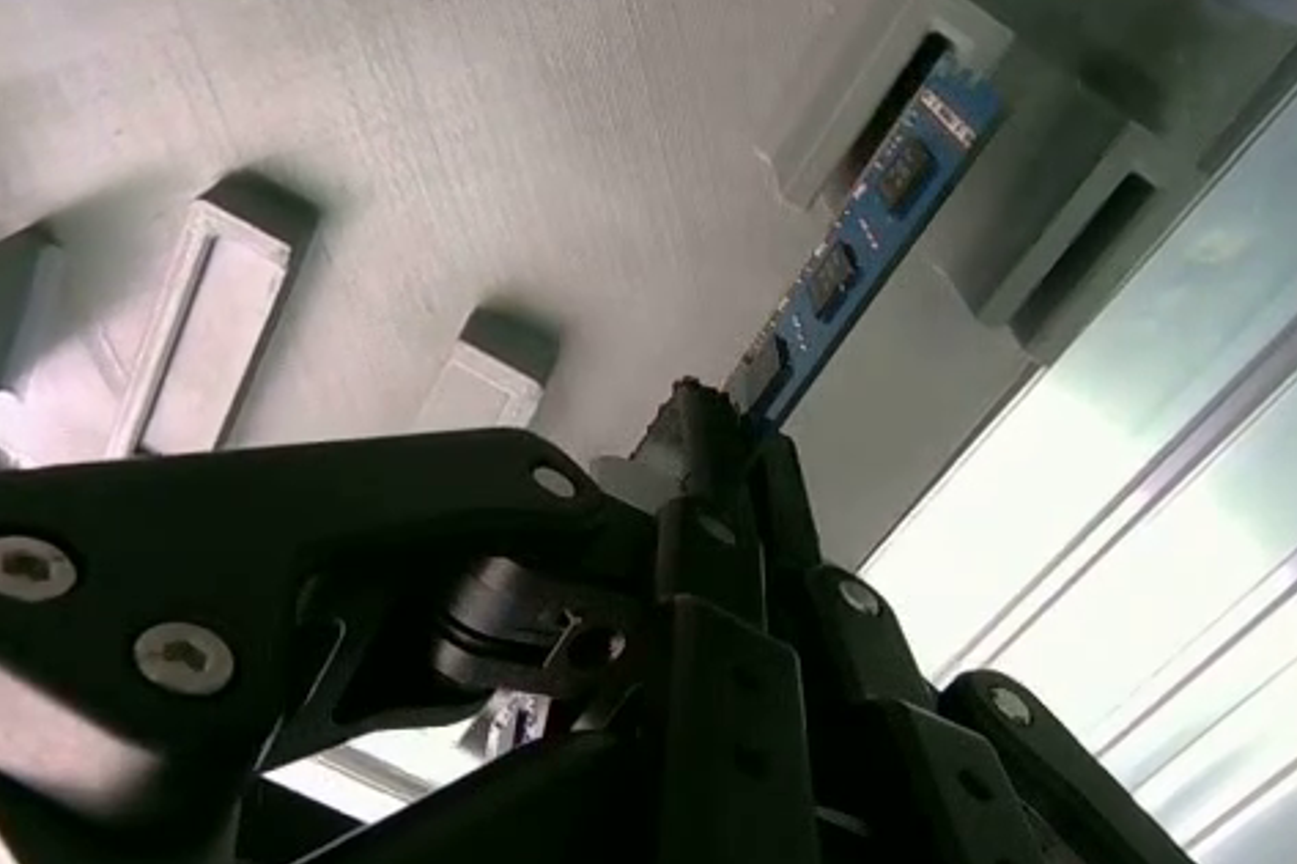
If I'm looking through this camera, how far away is the ram? -> Its depth is about 14.7 centimetres.
Measure longest side of the ram. -> 5.3 centimetres end to end.
